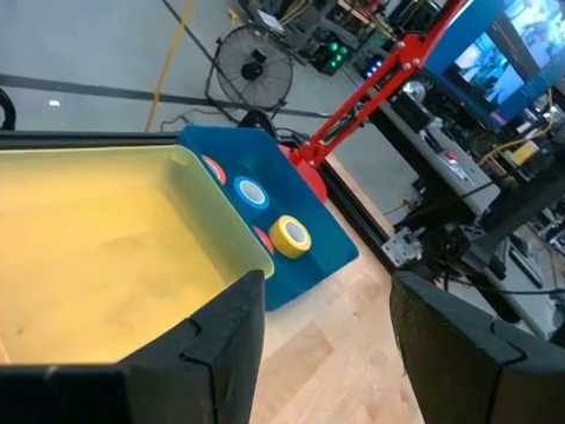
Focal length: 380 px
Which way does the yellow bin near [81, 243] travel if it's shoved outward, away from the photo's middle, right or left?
left
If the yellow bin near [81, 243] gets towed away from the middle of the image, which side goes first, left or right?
left
